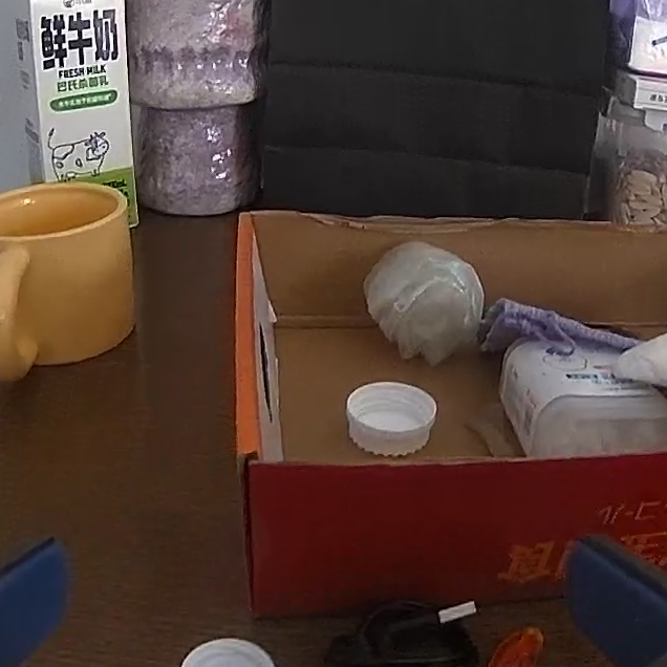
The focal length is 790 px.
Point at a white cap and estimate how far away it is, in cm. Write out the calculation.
Position in the image: (392, 418)
Endpoints: (346, 420), (435, 420)
Size in the image = 435 - 346 = 89 px
True size ≈ 4.0 cm
Depth = focal length × true size / size in the image = 790 × 4.0 / 89 = 35.5 cm
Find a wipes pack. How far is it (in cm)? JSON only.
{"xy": [586, 401], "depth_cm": 31.0}
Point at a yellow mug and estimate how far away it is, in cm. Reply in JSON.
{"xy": [46, 291], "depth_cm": 38.7}
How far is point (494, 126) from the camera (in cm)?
56.4
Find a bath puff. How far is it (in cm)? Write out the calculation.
Position in the image: (424, 301)
Endpoints: (390, 250), (465, 351)
Size in the image = √((465 - 390)² + (351 - 250)²) = 126 px
True size ≈ 6.8 cm
Depth = focal length × true size / size in the image = 790 × 6.8 / 126 = 42.6 cm
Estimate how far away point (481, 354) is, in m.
0.429
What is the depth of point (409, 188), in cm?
59.4
